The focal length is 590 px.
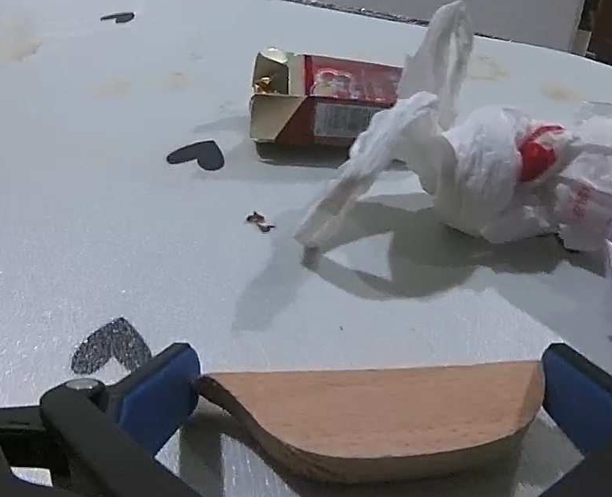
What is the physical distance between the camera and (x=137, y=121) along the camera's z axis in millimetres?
292

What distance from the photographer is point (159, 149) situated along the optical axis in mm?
272

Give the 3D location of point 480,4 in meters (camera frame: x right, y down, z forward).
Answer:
(0.284, -0.406, 0.890)

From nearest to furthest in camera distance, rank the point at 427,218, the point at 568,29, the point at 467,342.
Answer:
the point at 467,342, the point at 427,218, the point at 568,29

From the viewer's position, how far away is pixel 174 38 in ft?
1.27

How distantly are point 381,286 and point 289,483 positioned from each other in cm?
8.5

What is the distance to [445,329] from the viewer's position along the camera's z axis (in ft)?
0.63

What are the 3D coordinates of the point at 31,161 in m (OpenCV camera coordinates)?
(-0.133, -0.040, 0.260)

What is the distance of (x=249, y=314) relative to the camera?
194 mm

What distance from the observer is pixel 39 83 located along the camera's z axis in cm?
32.8

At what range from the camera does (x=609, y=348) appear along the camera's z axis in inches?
7.25

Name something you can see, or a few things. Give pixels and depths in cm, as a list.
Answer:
- red carton (324,106): 25.8 cm
- knotted white plastic bag (474,169): 20.8 cm

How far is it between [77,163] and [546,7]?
855 mm

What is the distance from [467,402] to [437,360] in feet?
0.16

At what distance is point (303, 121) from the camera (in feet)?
0.85

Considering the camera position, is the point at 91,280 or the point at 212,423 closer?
the point at 212,423

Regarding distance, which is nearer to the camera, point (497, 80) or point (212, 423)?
point (212, 423)

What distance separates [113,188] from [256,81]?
0.313 feet
